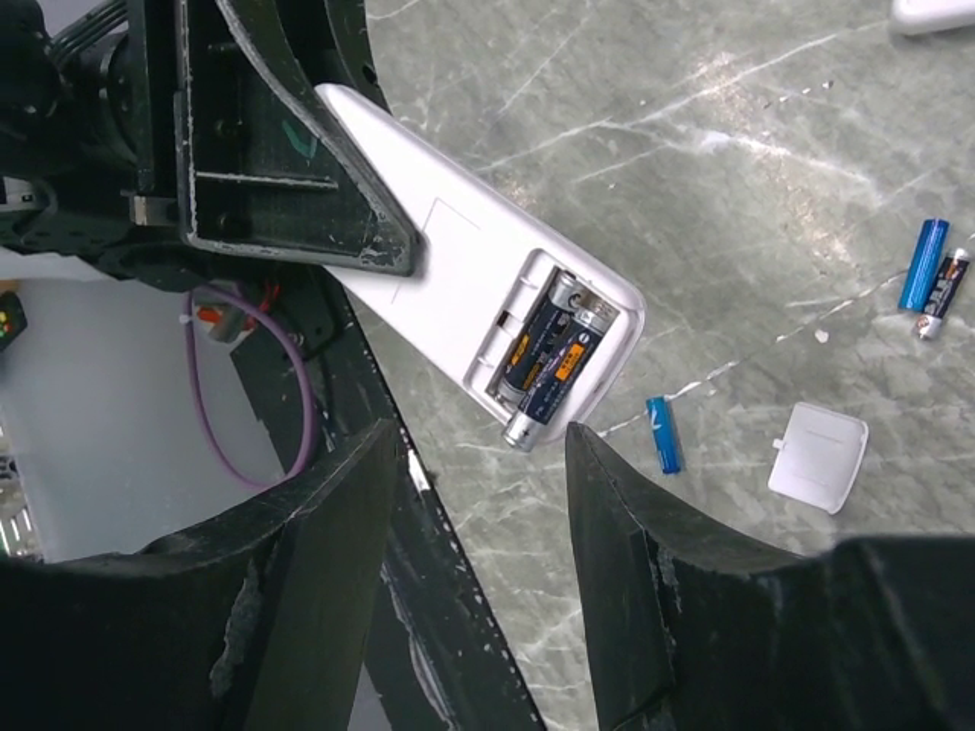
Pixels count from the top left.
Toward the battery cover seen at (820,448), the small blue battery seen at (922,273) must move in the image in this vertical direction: down.
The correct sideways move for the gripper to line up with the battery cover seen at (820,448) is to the right.
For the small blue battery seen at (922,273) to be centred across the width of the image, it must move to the left.
